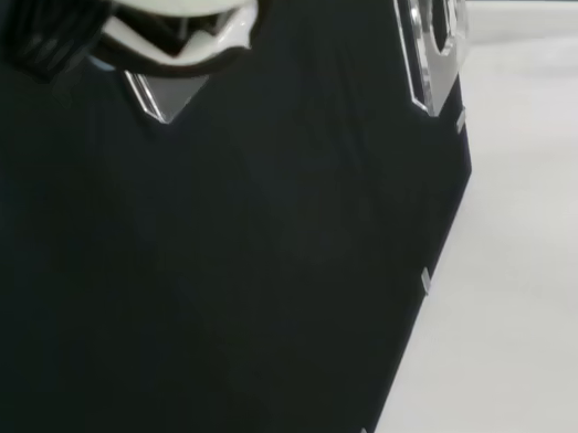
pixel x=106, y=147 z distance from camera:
41.1 centimetres
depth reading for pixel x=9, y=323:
36.1 centimetres
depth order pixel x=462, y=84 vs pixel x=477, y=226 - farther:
pixel x=462, y=84
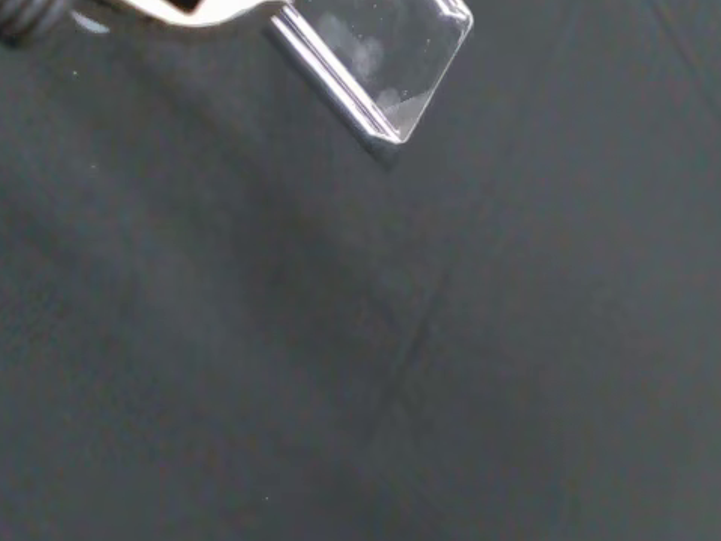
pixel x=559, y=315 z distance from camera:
48.9 centimetres
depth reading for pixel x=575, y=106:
52.7 centimetres
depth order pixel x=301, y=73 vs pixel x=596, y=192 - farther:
pixel x=596, y=192
